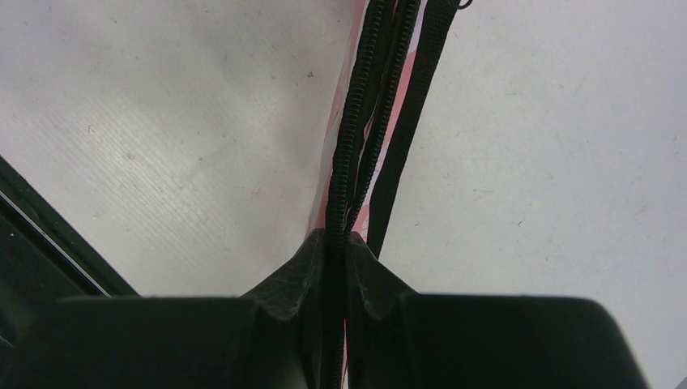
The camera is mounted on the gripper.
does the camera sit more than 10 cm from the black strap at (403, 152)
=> Yes
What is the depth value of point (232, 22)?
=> I'd estimate 27.9 cm.
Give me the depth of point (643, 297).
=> The camera is 41.4 cm from point (643, 297).
